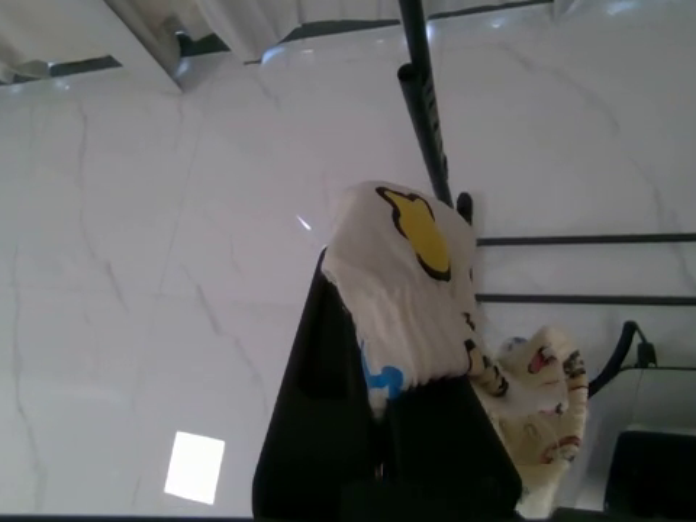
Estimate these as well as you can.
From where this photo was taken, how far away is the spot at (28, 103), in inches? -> About 74.1 inches from the camera.
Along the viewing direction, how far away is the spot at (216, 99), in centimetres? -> Around 158.4 centimetres.
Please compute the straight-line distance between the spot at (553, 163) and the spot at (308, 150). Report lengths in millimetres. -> That's roughly 672 millimetres.
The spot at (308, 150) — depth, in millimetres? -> Roughly 1420 millimetres.
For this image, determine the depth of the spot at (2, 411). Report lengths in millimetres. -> I'd say 1417 millimetres.
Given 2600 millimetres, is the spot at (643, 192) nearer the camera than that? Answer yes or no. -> yes
